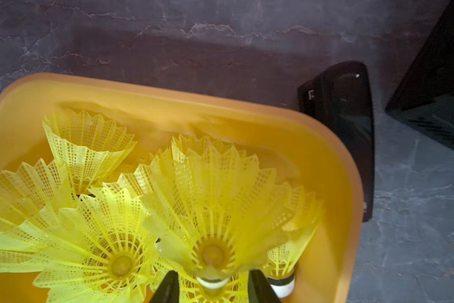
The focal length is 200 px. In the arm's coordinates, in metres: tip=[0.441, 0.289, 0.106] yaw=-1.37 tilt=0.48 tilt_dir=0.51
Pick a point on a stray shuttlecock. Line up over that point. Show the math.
Stray shuttlecock: pixel (101, 255)
Going straight down, the gripper lands at: (229, 227)
Error right in the picture ≈ -0.076 m
Error up in the picture ≈ -0.002 m
Picture right, in the arm's axes = (cos(yaw), sin(yaw)) = (cos(-1.37), sin(-1.37)) = (0.199, -0.980)
Picture up, in the arm's axes = (-sin(yaw), cos(yaw)) = (0.980, 0.199)
Move = error right · picture right + error up · picture up = -0.076 · (0.199, -0.980) + (-0.002) · (0.980, 0.199) = (-0.017, 0.074) m
Target = tip + move = (0.441, 0.289) + (-0.017, 0.074) = (0.424, 0.363) m
Distance to move = √((-0.017)² + 0.074²) = 0.076 m
Lined up to begin with (within 0.02 m)? 0.076 ≥ 0.02, so no
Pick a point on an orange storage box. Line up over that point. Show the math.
Orange storage box: pixel (11, 125)
Going straight down, the gripper lands at: (229, 227)
Error right in the picture ≈ -0.148 m
Error up in the picture ≈ 0.078 m
Picture right, in the arm's axes = (cos(yaw), sin(yaw)) = (cos(-1.37), sin(-1.37)) = (0.199, -0.980)
Picture up, in the arm's axes = (-sin(yaw), cos(yaw)) = (0.980, 0.199)
Move = error right · picture right + error up · picture up = -0.148 · (0.199, -0.980) + 0.078 · (0.980, 0.199) = (0.047, 0.161) m
Target = tip + move = (0.441, 0.289) + (0.047, 0.161) = (0.488, 0.450) m
Distance to move = √(0.047² + 0.161²) = 0.168 m
Lined up to begin with (within 0.02 m)? 0.168 ≥ 0.02, so no
